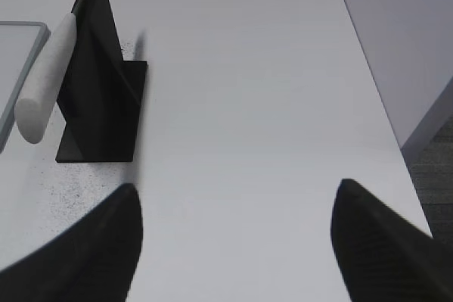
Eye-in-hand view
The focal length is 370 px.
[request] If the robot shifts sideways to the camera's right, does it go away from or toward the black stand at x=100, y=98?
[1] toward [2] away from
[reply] [2]
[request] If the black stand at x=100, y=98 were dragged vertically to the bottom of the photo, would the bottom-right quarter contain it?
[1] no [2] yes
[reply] [1]
